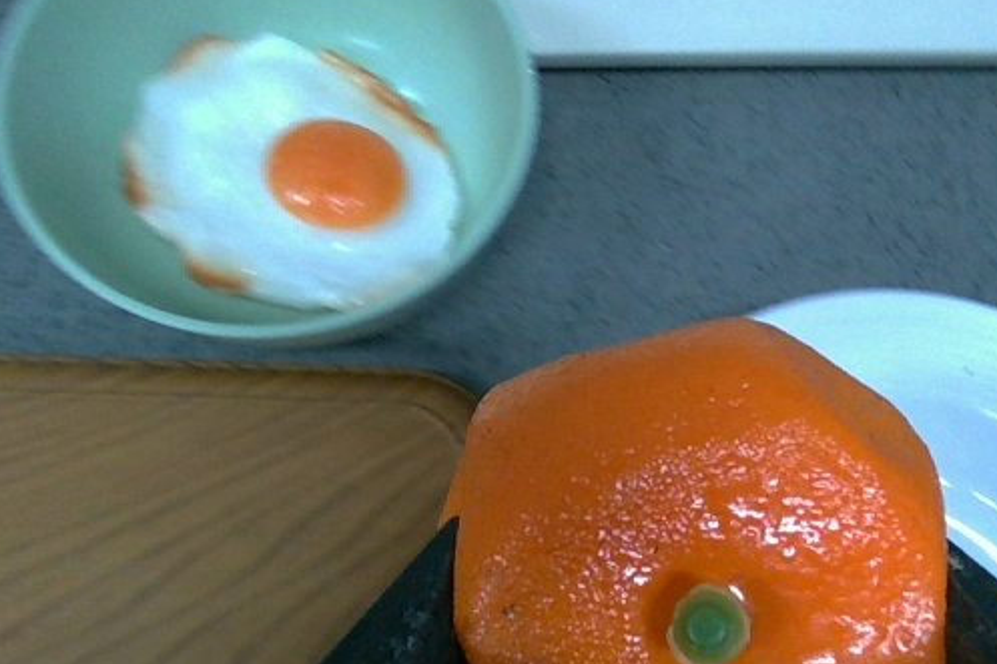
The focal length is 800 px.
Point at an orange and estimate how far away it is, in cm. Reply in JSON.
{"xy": [699, 594], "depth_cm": 8.0}
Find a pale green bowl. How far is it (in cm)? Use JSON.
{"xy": [69, 113], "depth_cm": 21.3}
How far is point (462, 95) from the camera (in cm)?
24.3
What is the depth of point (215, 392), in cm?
22.8
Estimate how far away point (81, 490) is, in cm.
21.6
